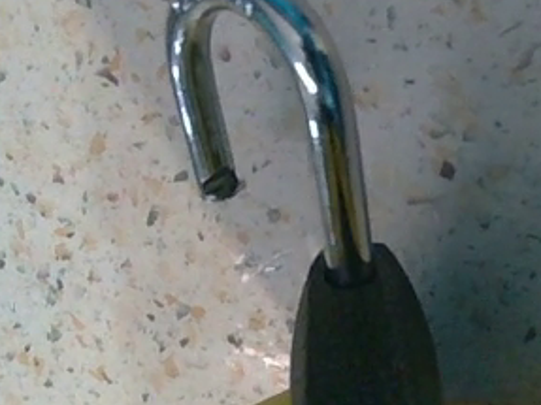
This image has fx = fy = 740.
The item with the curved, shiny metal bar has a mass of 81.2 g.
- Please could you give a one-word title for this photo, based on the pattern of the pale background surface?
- Speckled
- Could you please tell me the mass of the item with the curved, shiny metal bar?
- 81.2 g
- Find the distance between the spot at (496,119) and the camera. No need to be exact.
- The depth is 84 millimetres.
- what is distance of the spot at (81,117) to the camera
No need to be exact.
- Roughly 118 millimetres from the viewpoint.
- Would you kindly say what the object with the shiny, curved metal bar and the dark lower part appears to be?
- It appears to be an open padlock with a silver shackle and a dark body.
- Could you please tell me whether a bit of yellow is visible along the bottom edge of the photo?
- Yes, there is.
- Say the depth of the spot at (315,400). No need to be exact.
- 70 millimetres or so.
